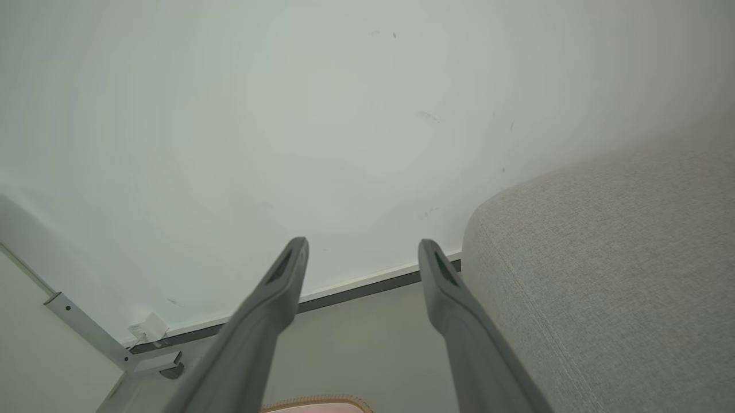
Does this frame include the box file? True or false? false
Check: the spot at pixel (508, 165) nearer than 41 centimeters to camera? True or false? false
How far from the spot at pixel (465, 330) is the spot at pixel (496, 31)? 61.9 centimeters
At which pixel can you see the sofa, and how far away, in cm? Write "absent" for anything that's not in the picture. (620, 257), 23.7 centimeters
